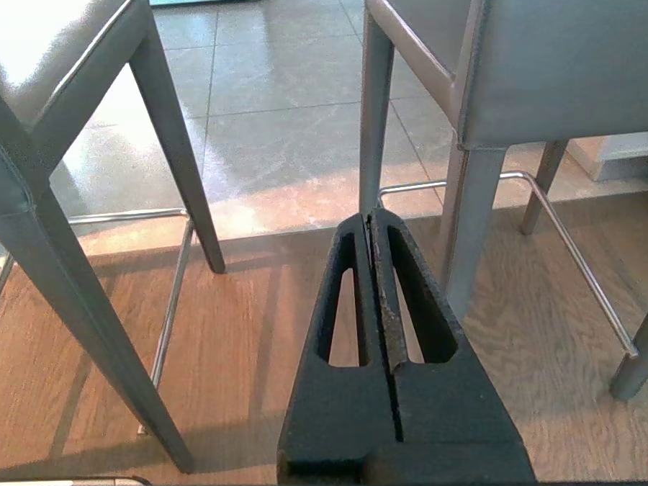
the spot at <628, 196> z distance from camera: 113.4 cm
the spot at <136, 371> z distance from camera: 54.5 cm
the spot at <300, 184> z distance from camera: 122.5 cm
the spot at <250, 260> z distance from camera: 104.0 cm
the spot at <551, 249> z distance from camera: 102.2 cm
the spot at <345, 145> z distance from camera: 135.3 cm
